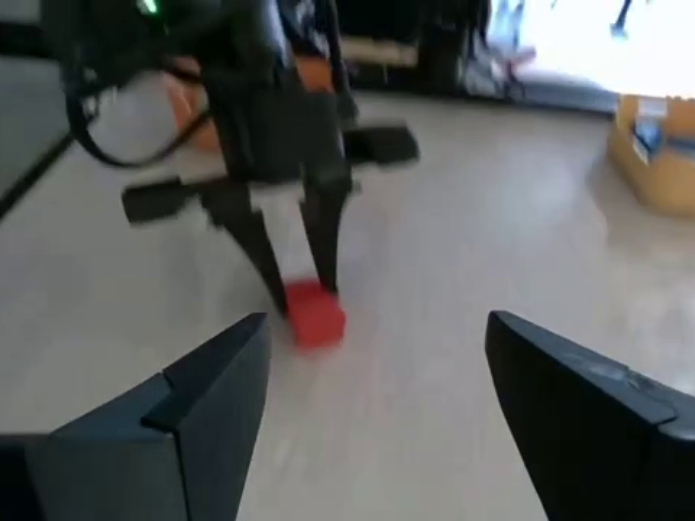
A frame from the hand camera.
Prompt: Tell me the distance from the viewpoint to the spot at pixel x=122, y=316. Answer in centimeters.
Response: 30.0 cm

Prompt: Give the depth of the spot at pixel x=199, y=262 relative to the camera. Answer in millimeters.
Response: 341 mm

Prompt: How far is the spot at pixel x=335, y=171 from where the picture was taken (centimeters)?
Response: 25.9 cm

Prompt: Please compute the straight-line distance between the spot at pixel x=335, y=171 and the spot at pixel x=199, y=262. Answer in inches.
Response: 5.5 in

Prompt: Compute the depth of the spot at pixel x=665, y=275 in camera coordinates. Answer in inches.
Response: 14.9 in

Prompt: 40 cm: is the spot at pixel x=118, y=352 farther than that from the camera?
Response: no

